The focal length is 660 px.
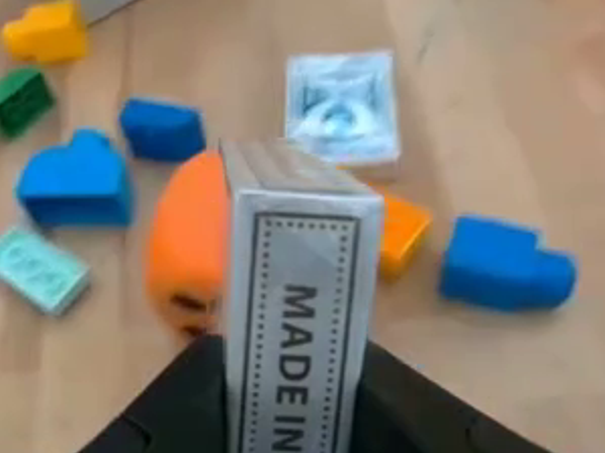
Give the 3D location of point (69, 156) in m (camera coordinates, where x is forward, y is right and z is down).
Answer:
(0.379, -0.140, -0.042)

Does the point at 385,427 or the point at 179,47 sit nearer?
the point at 385,427

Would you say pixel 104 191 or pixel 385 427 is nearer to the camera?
pixel 385 427

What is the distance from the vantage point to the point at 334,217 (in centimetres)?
8.0

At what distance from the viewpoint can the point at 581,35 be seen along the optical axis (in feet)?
1.50

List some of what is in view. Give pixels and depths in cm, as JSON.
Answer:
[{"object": "white card box", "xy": [296, 365], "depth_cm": 8.5}]

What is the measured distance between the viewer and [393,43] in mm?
465

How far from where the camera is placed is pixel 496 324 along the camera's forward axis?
1.117ft

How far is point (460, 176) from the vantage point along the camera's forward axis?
0.40 m

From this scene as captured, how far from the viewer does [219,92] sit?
0.45 metres

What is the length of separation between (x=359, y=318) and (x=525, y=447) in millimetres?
24

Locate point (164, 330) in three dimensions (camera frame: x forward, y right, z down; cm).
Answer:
(34.6, -7.5, 5.6)

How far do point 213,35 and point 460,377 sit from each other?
302 millimetres

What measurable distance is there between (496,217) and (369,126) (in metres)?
0.09

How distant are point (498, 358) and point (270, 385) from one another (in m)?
0.27

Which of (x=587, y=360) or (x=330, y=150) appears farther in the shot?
(x=330, y=150)

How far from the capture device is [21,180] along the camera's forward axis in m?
0.37

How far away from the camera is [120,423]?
69mm
